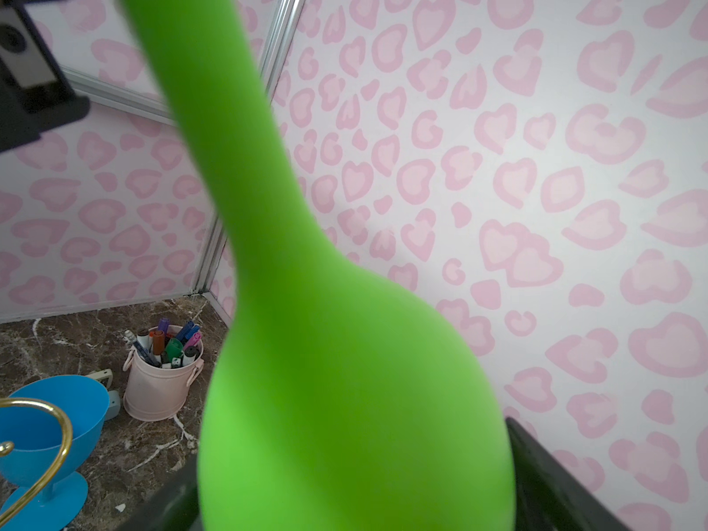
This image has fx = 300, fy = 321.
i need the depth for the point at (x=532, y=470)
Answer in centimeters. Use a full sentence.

Relative to the camera, the point at (x=532, y=470) sits at a depth of 7.3 centimeters.

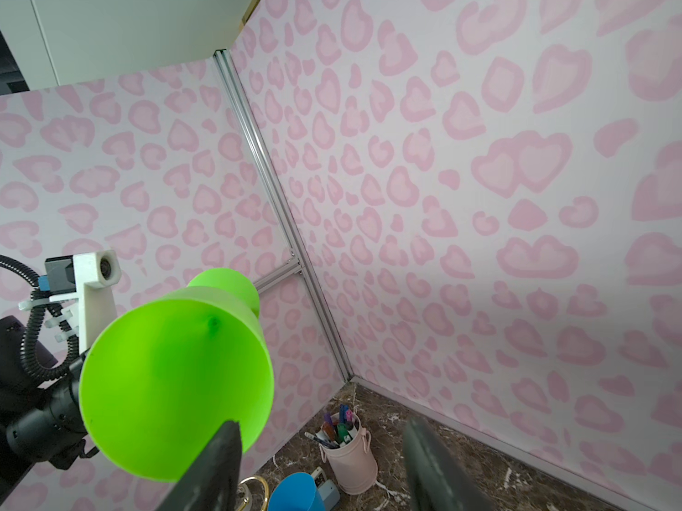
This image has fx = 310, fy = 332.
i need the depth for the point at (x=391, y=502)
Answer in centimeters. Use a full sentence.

Relative to the camera, the point at (x=391, y=502) sits at a depth of 58.9 centimeters.

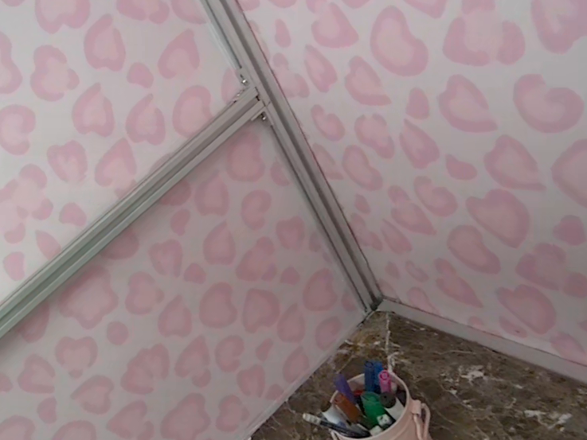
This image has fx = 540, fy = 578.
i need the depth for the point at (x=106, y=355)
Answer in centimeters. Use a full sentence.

Relative to the camera, the point at (x=106, y=355) sits at a depth of 75.0 centimeters.

